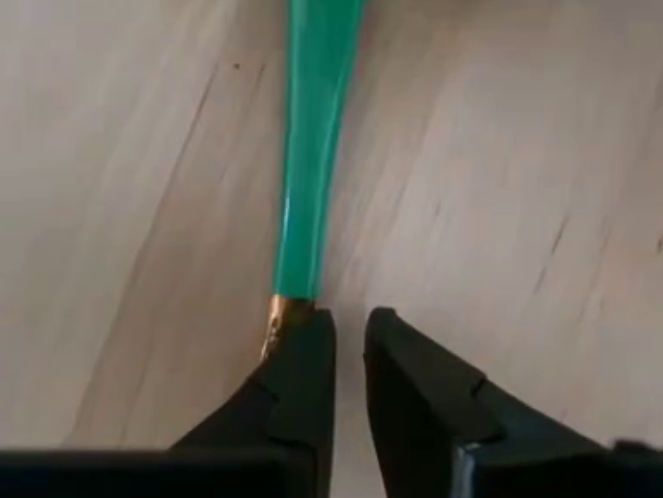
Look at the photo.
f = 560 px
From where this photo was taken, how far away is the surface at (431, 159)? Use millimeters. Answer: It's roughly 121 mm from the lens.
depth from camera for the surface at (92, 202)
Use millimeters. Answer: Maybe 108 mm.
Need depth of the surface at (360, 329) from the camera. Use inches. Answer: Somewhere near 4.6 in.
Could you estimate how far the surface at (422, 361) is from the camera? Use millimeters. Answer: Estimated at 81 mm.
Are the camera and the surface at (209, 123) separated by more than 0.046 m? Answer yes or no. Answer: Yes
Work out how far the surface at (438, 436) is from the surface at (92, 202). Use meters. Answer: I'd say 0.080 m.
